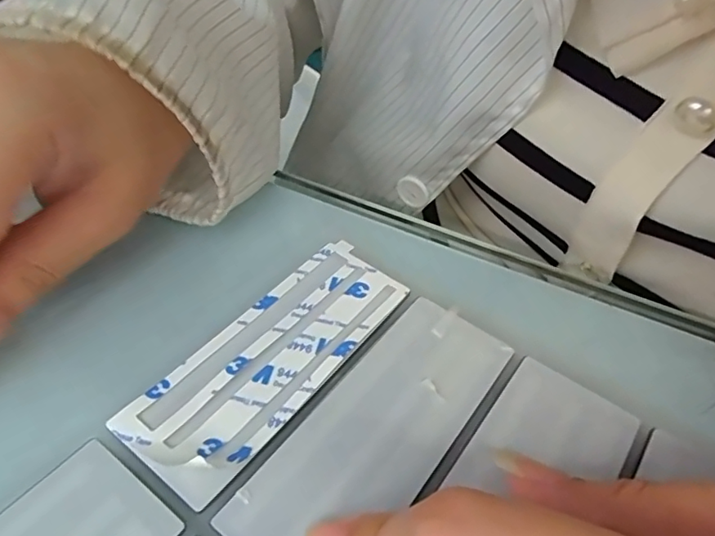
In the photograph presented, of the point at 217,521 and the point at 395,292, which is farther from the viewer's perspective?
the point at 395,292

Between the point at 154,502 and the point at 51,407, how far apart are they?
5.1 cm

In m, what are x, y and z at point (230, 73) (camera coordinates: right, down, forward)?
(-0.051, -0.078, 0.217)

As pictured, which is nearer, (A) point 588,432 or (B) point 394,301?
(A) point 588,432

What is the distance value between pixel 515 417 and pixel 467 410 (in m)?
0.013

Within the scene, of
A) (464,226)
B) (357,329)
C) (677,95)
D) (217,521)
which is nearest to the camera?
(217,521)

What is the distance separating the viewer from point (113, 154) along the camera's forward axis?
0.163 metres

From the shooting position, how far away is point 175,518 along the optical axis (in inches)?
5.04

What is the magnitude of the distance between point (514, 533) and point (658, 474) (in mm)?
77

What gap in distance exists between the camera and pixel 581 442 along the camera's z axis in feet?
0.481

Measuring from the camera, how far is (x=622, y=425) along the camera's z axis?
5.93 inches

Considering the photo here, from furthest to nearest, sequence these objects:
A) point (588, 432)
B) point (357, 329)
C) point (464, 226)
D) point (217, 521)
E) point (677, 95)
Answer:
1. point (464, 226)
2. point (677, 95)
3. point (357, 329)
4. point (588, 432)
5. point (217, 521)

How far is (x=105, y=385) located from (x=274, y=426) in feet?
0.187

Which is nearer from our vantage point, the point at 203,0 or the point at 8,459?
the point at 8,459

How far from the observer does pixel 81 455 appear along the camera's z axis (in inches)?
5.39

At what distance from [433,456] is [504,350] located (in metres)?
0.043

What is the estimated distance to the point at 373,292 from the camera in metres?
0.181

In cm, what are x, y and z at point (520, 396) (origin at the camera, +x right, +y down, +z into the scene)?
(4.7, 3.7, 15.6)

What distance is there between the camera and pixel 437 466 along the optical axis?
14.1cm

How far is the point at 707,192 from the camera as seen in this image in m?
0.184

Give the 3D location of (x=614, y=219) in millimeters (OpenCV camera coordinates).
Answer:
(97, -18, 204)

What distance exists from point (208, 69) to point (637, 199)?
16.7 centimetres

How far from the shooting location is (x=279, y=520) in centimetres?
12.9
